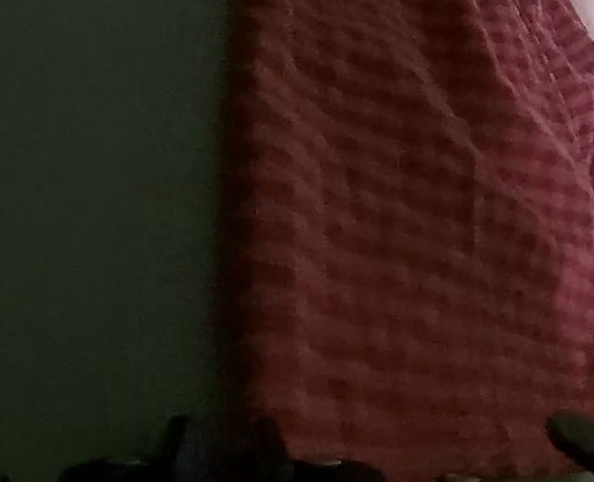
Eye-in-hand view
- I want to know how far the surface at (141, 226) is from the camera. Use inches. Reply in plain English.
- The depth is 7.7 inches.
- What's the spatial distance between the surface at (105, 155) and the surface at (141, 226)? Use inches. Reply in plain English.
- Estimated: 1.0 inches.
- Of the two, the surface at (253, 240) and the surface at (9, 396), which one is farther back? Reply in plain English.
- The surface at (253, 240), by depth.
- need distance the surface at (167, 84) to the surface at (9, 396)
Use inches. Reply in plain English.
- 4.8 inches or so.
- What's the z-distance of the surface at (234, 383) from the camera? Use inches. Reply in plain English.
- It's roughly 7.7 inches from the lens.
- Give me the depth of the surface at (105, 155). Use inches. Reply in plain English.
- The depth is 7.7 inches.
